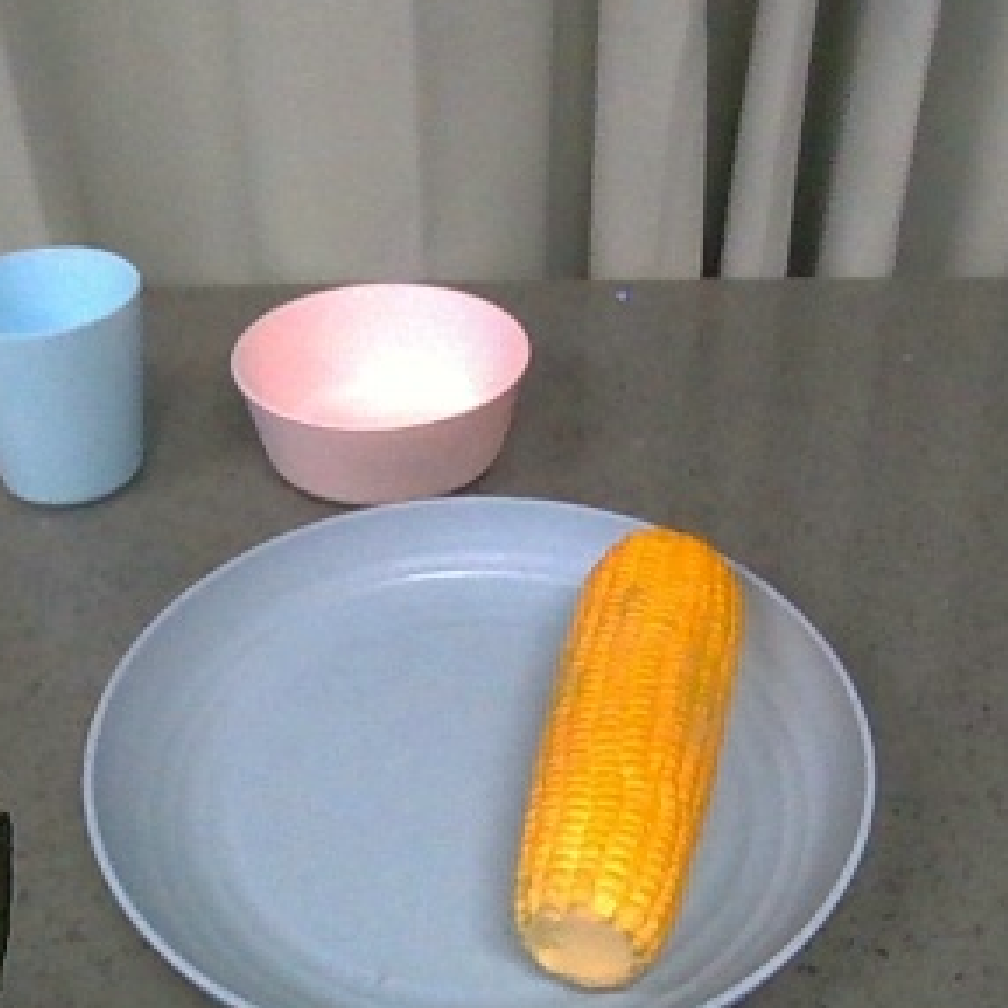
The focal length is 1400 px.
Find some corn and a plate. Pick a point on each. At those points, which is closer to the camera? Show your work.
Corn: at (624, 743), depth ≈ 36.9 cm
Plate: at (292, 764), depth ≈ 42.4 cm
Depths: 36.9 < 42.4
Closer: corn
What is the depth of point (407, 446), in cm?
52.9
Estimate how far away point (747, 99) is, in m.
0.672
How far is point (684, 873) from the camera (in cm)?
35.2
